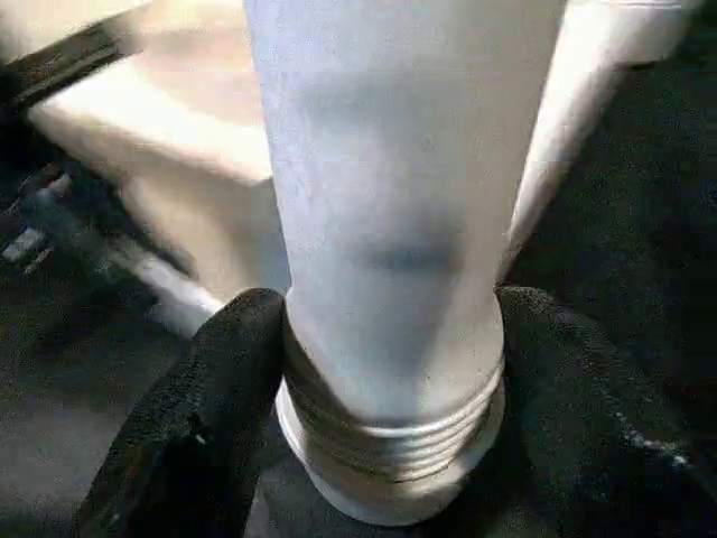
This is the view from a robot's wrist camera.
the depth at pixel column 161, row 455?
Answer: Maybe 5.9 cm.
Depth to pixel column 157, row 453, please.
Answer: The camera is 5.9 cm from pixel column 157, row 453.
